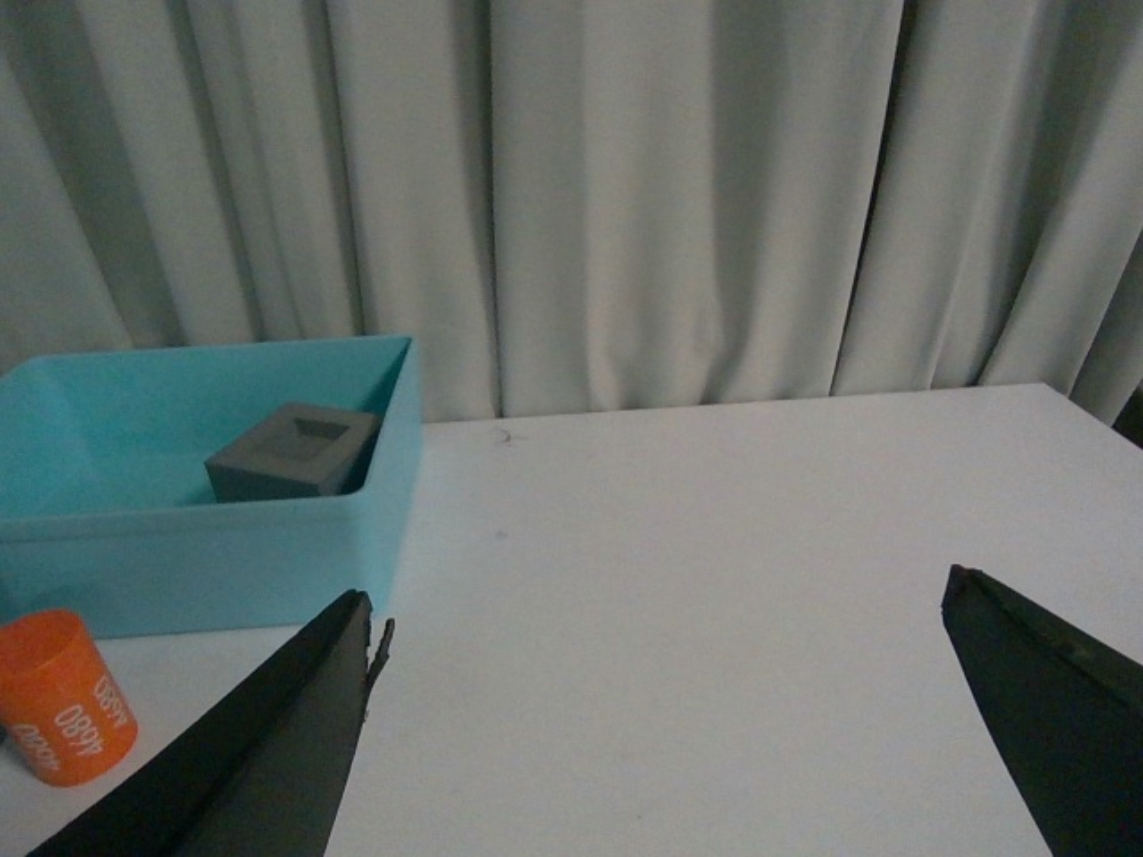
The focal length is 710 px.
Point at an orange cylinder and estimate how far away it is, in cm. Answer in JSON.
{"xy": [65, 715], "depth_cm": 34.5}
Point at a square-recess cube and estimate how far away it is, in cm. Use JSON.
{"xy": [311, 450], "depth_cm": 49.6}
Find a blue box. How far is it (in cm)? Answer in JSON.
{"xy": [129, 495], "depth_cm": 58.9}
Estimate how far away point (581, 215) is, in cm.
56.0
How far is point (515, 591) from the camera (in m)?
0.48
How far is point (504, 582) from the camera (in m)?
0.49
